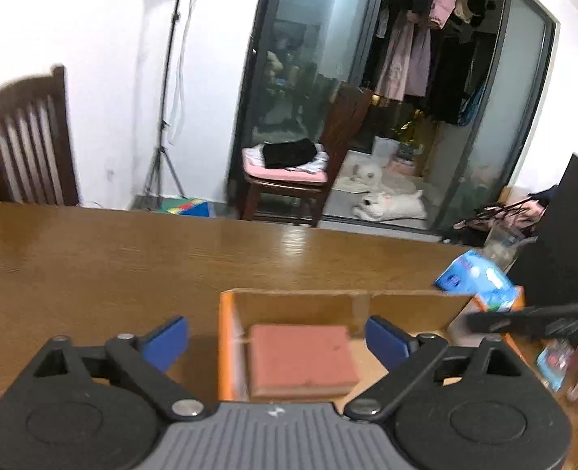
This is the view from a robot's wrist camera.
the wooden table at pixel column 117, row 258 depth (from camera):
35.7 cm
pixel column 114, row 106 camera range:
115.3 cm
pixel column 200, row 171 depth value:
168.7 cm
